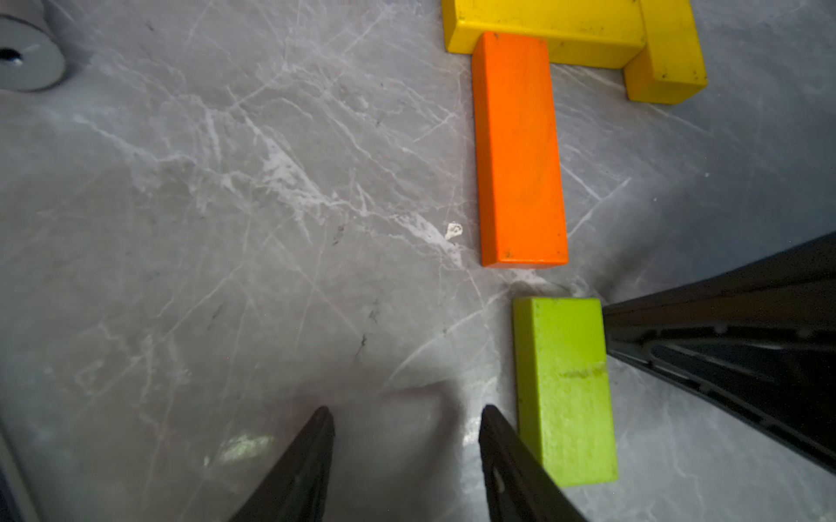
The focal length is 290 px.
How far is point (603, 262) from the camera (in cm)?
12.7
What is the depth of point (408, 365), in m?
0.106
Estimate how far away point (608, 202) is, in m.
0.133
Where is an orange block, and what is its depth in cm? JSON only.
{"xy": [518, 158], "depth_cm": 11.2}
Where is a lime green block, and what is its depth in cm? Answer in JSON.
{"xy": [567, 432], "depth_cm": 10.0}
